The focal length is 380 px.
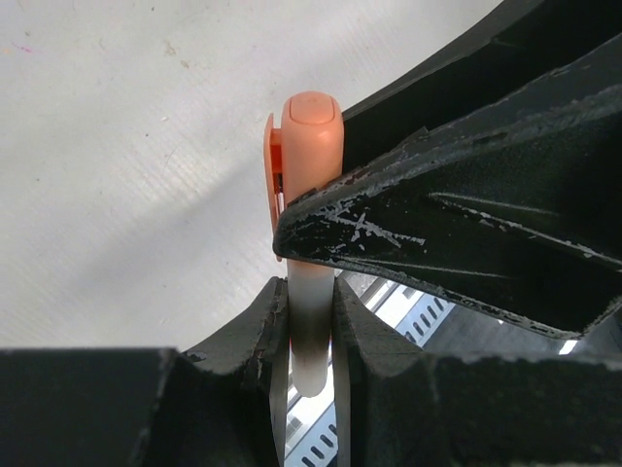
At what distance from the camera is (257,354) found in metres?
0.074

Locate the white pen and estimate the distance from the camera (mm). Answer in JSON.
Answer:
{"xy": [311, 341], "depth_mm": 129}

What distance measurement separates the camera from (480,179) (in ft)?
0.272

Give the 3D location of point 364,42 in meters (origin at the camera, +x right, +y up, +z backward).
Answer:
(0.046, 0.169, -0.328)

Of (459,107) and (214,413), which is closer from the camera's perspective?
(214,413)

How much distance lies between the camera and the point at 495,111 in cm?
7.9

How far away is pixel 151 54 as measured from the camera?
10.16 inches

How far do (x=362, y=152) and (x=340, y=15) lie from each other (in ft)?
0.859

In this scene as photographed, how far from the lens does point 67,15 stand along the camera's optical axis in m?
0.237

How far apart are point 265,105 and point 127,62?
0.098 metres

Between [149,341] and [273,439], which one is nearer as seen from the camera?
[273,439]

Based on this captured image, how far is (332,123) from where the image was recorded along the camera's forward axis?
0.084 meters

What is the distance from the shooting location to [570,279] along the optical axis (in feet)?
0.307

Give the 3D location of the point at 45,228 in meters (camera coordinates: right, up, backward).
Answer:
(-0.167, 0.006, -0.236)

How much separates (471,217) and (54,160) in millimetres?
252

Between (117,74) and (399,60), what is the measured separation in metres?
0.234

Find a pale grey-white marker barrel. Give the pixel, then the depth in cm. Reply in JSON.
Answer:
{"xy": [311, 360], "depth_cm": 13.4}

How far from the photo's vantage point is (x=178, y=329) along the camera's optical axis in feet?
0.890

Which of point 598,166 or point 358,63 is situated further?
point 358,63
